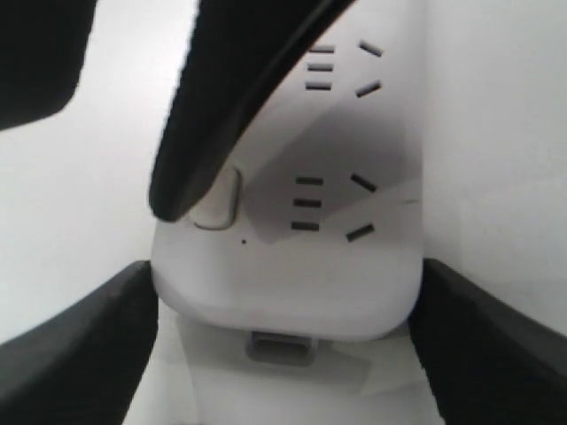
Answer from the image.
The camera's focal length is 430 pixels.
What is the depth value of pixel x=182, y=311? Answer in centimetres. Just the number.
11.1
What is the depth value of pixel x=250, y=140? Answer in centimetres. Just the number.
12.3
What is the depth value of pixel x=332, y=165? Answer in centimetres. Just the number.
11.7
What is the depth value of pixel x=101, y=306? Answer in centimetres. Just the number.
9.4
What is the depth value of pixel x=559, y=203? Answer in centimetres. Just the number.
13.9
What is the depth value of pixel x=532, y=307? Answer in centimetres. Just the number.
13.0
